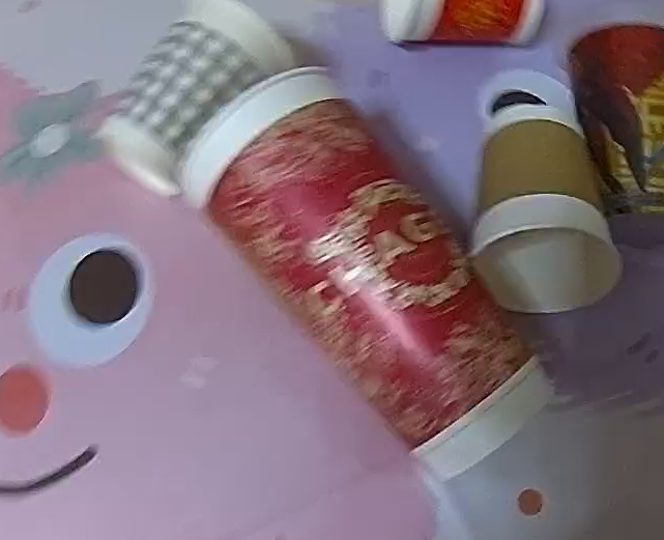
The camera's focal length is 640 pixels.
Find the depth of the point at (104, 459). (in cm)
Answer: 28.9 centimeters
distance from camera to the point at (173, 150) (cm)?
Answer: 29.8 centimeters
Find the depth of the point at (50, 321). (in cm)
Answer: 31.5 centimeters
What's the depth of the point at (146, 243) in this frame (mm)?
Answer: 334 millimeters
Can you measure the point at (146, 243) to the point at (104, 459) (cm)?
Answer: 11.4 centimeters
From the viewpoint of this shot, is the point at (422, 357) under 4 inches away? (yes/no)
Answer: No
